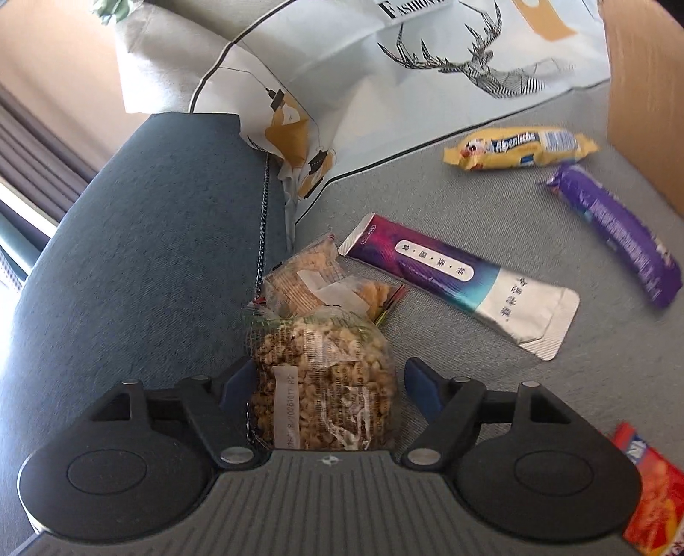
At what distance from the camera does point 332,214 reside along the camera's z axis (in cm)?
26.4

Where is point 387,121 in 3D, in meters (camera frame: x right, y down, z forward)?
(0.055, -0.166, 0.289)

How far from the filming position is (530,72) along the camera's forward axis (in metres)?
0.230

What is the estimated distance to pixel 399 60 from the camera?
310mm

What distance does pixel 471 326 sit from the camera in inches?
6.23

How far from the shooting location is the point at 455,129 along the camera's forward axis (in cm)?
24.1

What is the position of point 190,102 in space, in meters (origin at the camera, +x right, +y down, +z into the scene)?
(-0.135, -0.175, 0.246)

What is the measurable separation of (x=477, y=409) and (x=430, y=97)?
1.057ft

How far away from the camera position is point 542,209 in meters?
0.164

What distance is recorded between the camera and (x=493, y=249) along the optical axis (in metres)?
0.171

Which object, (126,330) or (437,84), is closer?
(126,330)

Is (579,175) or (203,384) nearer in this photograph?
(203,384)

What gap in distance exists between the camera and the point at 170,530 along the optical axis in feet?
0.120

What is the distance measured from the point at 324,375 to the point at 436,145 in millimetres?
210

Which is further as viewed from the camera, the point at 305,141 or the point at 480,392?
the point at 305,141

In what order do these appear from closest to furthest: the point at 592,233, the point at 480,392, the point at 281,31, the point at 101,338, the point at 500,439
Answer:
the point at 500,439 < the point at 480,392 < the point at 101,338 < the point at 592,233 < the point at 281,31

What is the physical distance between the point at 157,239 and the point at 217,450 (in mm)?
131

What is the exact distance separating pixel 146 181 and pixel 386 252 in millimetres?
166

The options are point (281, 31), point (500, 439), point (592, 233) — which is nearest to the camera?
point (500, 439)

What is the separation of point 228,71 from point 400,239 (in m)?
0.243

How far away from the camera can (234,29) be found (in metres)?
0.272

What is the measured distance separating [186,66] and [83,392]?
31.6 centimetres

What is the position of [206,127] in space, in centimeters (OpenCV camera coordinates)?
(-11.2, -14.1, 24.3)
